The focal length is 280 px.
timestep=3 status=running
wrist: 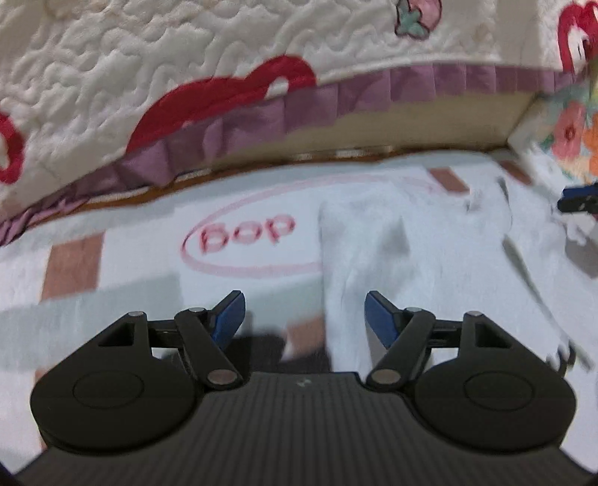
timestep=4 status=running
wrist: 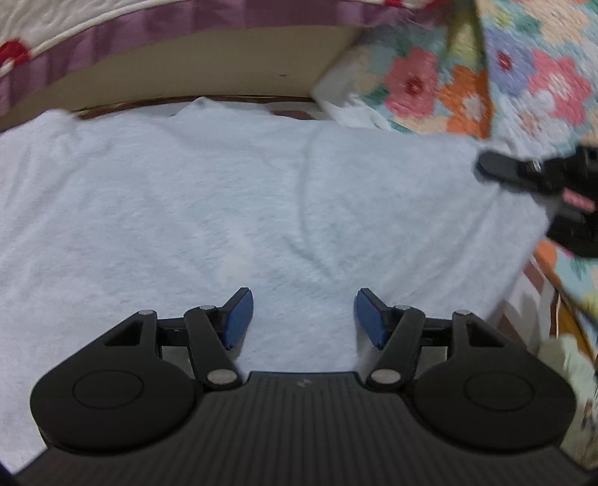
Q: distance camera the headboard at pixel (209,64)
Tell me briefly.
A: The camera is 31.1 cm from the headboard at pixel (209,64).
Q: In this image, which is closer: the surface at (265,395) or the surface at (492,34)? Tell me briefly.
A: the surface at (265,395)
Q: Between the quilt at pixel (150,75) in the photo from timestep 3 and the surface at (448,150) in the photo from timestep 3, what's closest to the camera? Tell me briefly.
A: The quilt at pixel (150,75) in the photo from timestep 3 is nearer.
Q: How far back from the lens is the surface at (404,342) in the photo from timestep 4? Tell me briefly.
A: Around 7.7 cm.
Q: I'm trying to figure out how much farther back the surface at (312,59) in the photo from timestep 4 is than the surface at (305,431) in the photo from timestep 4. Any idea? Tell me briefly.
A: The surface at (312,59) in the photo from timestep 4 is farther by 35.5 cm.
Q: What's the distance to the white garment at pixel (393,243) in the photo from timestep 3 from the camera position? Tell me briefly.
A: It's roughly 23.3 cm from the lens.
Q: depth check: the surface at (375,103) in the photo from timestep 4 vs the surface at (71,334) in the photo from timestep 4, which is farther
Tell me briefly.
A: It would be the surface at (375,103) in the photo from timestep 4.
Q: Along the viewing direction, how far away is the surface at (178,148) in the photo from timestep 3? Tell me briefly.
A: 24.6 cm.
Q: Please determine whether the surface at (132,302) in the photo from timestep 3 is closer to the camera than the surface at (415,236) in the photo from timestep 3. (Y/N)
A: Y.
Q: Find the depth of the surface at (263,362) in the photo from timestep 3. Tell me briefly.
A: 15.6 cm or so.
